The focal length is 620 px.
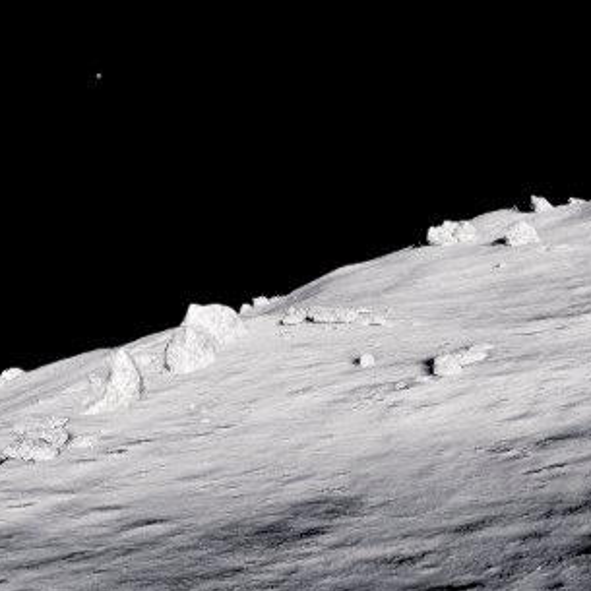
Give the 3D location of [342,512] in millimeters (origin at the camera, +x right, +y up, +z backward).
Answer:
(823, -4546, -14551)

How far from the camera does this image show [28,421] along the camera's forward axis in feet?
83.7

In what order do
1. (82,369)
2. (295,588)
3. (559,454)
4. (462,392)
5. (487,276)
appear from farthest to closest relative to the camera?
1. (82,369)
2. (487,276)
3. (462,392)
4. (559,454)
5. (295,588)

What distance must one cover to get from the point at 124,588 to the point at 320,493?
5.69m

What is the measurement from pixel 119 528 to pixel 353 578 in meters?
7.05

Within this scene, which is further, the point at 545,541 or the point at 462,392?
the point at 462,392

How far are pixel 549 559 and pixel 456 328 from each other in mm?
22284

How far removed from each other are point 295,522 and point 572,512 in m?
5.26

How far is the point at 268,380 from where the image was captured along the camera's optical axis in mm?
28082

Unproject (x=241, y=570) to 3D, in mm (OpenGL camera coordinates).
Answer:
(-1094, -4786, -11859)

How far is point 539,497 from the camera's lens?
44.0 feet

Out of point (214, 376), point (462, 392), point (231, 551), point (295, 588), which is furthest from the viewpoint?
point (214, 376)

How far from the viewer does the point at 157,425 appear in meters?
24.9

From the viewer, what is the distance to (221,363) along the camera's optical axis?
31.2 m

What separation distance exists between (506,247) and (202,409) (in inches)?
2035

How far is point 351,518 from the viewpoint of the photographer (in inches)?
553

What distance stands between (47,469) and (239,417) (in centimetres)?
721

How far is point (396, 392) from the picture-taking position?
2398 centimetres

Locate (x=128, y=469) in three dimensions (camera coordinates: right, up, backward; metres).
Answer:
(-5.46, -5.49, -20.26)

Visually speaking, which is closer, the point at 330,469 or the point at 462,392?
the point at 330,469

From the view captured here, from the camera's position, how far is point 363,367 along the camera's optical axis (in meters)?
27.4

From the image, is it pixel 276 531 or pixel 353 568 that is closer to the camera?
pixel 353 568

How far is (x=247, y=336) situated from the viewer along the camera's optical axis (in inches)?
1360
